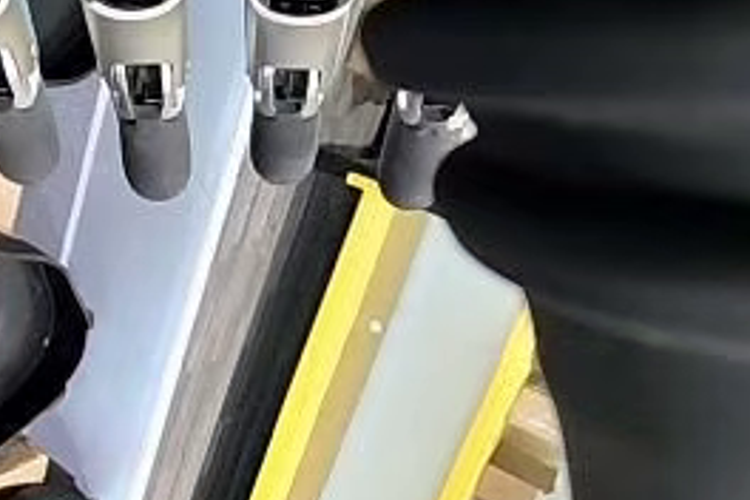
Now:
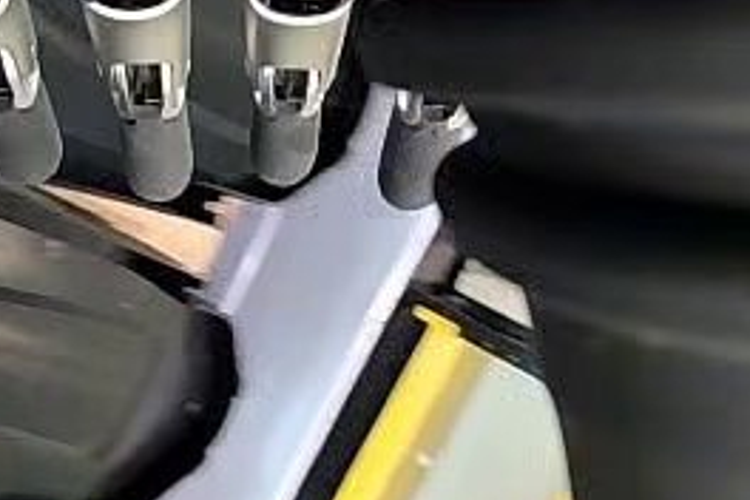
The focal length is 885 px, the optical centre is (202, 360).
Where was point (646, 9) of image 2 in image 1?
on the gripper
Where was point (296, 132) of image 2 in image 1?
on the gripper
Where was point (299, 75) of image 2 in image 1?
on the gripper
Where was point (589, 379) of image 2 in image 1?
on the gripper
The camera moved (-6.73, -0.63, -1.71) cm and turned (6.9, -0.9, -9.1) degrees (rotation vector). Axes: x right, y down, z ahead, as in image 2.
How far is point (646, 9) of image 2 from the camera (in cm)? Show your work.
Match in image 1: it moves with the camera, so can't triangulate
Depth ≈ 4.9 cm
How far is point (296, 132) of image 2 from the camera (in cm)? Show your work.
Match in image 1: it moves with the camera, so can't triangulate
Depth ≈ 17.4 cm
